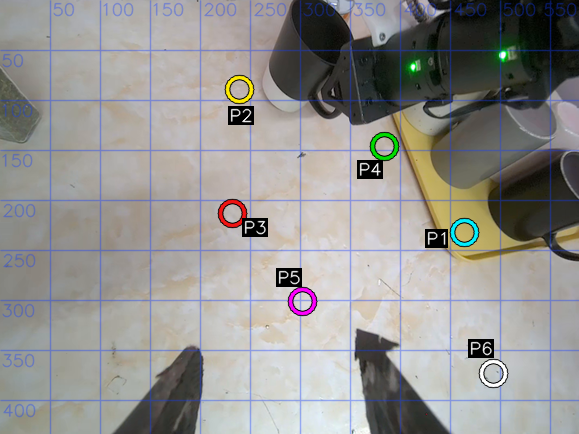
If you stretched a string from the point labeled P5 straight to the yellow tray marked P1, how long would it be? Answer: roughly 24.8 centimeters
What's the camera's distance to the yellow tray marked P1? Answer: roughly 38.8 centimeters
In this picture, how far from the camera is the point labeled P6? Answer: roughly 33.4 centimeters
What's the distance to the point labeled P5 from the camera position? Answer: roughly 30.9 centimeters
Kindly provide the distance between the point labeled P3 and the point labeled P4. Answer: roughly 24.2 centimeters
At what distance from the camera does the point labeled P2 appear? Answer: roughly 38.4 centimeters
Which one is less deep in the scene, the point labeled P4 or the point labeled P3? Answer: the point labeled P3
